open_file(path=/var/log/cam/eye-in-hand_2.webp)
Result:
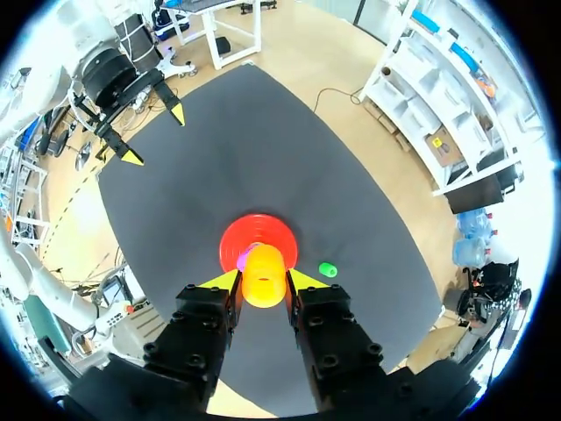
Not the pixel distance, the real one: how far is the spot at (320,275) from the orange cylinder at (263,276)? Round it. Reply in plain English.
I get 34 cm.

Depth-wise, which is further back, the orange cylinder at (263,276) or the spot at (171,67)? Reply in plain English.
It would be the spot at (171,67).

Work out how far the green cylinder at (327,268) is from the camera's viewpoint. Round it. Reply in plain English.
It's 36 cm away.

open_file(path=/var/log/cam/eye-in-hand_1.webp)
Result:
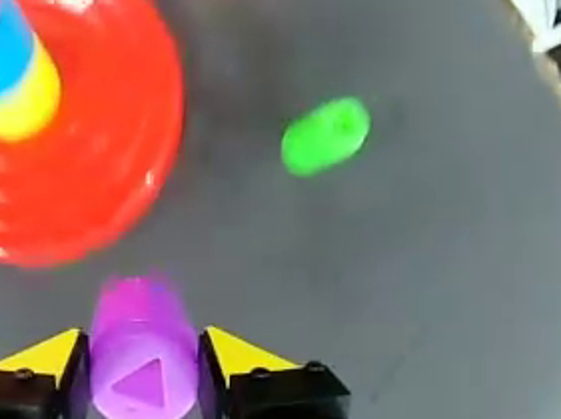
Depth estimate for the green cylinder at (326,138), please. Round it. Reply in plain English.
Roughly 20 cm.

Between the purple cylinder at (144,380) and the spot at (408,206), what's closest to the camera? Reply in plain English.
the purple cylinder at (144,380)

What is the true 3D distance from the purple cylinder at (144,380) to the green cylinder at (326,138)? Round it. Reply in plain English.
About 14 cm, straight-line.

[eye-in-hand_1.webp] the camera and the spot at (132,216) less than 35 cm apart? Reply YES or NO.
YES

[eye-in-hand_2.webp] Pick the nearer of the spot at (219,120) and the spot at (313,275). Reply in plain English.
The spot at (313,275).

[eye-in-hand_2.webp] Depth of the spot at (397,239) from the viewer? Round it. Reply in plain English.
I'd estimate 41 cm.

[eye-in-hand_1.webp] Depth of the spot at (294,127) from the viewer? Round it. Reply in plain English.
Roughly 23 cm.

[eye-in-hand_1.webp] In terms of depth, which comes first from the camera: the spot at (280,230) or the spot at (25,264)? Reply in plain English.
The spot at (25,264) is in front.

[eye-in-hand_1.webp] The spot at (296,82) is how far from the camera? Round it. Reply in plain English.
About 24 cm.

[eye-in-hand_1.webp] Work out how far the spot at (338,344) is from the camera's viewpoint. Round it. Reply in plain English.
Around 25 cm.

